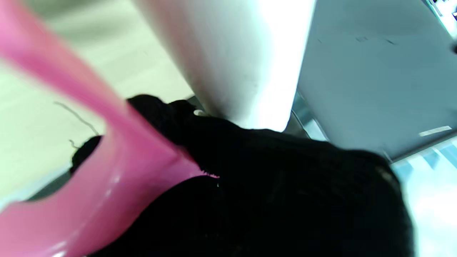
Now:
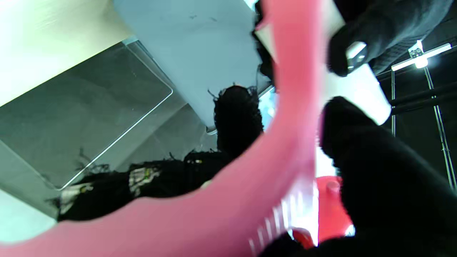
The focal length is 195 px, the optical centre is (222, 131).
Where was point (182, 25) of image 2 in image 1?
[342, 49]
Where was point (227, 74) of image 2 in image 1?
[392, 109]
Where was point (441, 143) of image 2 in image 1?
out of view
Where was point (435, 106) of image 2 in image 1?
out of view
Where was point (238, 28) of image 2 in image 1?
[421, 53]
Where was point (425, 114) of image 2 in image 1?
out of view
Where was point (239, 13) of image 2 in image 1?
[426, 35]
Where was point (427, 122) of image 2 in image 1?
out of view
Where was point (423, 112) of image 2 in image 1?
out of view
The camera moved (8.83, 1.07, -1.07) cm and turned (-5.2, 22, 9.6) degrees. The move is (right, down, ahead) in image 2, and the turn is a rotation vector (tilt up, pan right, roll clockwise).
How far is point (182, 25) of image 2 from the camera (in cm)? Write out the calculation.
Match in image 1: (342, 49)
Lens distortion: small
Corrected for the turn = (342, 49) rotated by (5.2, -22, -9.6) degrees = (244, 28)
Parallax in x = 244 - 182 = 62 px
Pixels from centre = 244 - 222 = 22 px
Depth = (focal length * move right - pixels from centre * move ahead) / parallax = (195 * 8.83 - 22 * (-1.07)) / 62 = (1721.85 - (-23.54)) / 62 = 1745.39 / 62 = 28.2 cm
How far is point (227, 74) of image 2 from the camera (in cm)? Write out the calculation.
Match in image 1: (392, 109)
Lens distortion: small
Corrected for the turn = (392, 109) rotated by (5.2, -22, -9.6) degrees = (286, 80)
Parallax in x = 286 - 227 = 59 px
Pixels from centre = 286 - 222 = 64 px
Depth = (focal length * move right - pixels from centre * move ahead) / parallax = (195 * 8.83 - 64 * (-1.07)) / 59 = (1721.85 - (-68.48)) / 59 = 1790.33 / 59 = 30.3 cm
